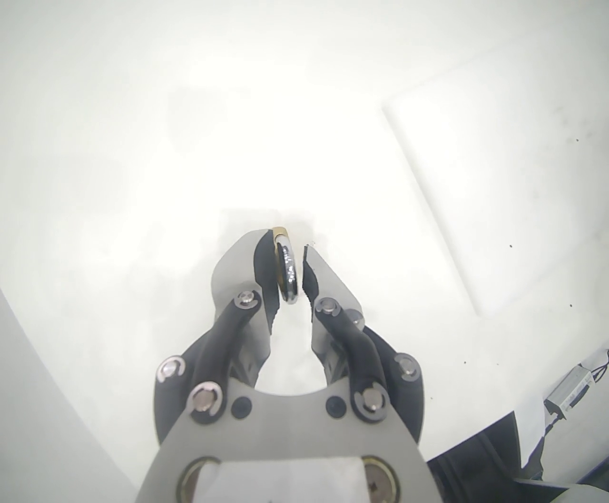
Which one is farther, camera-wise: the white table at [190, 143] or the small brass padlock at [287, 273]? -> white table
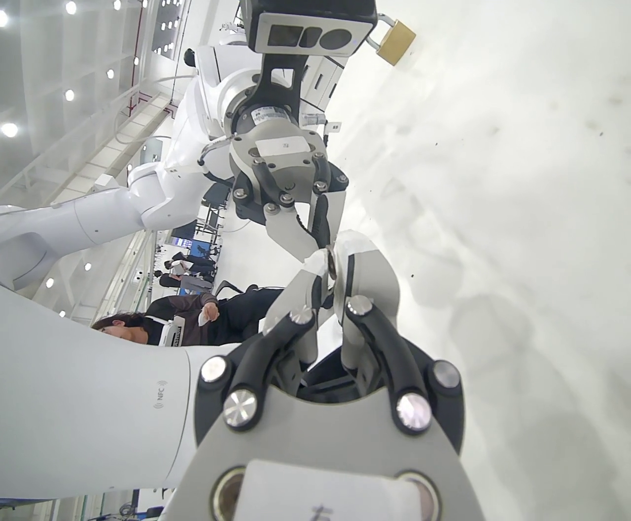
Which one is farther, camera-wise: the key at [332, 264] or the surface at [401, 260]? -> surface at [401, 260]
